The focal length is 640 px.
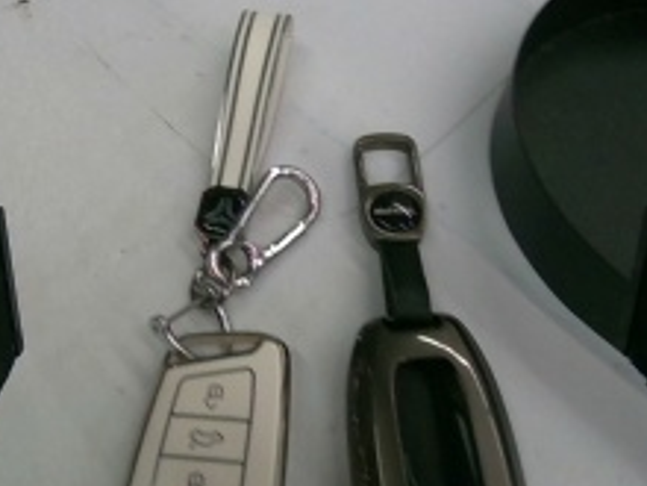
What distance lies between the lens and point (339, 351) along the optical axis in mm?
189

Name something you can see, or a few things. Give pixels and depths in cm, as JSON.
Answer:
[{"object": "white key fob", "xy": [207, 458], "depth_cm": 16.0}, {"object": "white strap", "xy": [254, 95], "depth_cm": 21.8}, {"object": "dark grey key fob", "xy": [427, 443], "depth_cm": 16.6}]

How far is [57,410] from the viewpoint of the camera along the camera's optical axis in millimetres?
175

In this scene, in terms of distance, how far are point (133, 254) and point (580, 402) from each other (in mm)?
136

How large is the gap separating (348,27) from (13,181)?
0.138 meters

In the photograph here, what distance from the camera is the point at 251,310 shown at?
193 mm

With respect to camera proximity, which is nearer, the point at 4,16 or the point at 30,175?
the point at 30,175

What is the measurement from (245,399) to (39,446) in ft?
0.194

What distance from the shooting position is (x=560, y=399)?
0.186 meters

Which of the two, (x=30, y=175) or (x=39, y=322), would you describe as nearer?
(x=39, y=322)

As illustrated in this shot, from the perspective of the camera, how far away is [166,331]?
18.5 centimetres

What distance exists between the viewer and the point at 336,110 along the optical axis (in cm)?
23.0

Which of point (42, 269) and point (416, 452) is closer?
point (416, 452)

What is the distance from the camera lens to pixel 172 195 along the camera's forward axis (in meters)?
0.210

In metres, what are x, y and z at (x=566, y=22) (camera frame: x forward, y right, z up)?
(0.241, 0.088, 0.081)

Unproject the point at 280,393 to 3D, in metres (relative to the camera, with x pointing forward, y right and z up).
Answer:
(0.169, -0.012, -0.039)

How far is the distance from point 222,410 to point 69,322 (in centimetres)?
5.8

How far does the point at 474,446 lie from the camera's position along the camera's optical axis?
0.538ft
